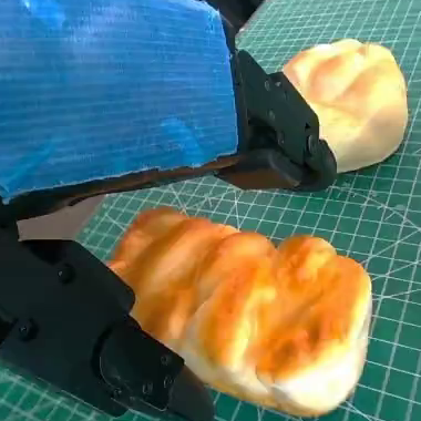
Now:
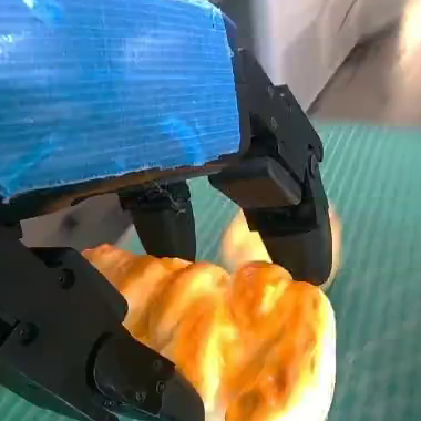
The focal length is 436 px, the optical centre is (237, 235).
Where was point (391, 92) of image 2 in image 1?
out of view
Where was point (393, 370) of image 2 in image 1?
out of view
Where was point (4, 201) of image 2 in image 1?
on the gripper
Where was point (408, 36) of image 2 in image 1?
out of view
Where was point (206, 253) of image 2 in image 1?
hidden
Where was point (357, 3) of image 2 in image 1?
out of view
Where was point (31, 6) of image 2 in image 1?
on the gripper
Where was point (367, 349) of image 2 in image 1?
out of view
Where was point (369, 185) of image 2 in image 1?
out of view
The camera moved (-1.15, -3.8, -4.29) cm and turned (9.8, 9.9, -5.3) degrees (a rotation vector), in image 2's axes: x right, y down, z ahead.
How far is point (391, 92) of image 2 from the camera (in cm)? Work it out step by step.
Match in image 1: out of view, so can't triangulate
Depth: about 214.0 cm
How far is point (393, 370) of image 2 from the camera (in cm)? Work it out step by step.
Match in image 1: out of view, so can't triangulate
Depth: about 23.8 cm
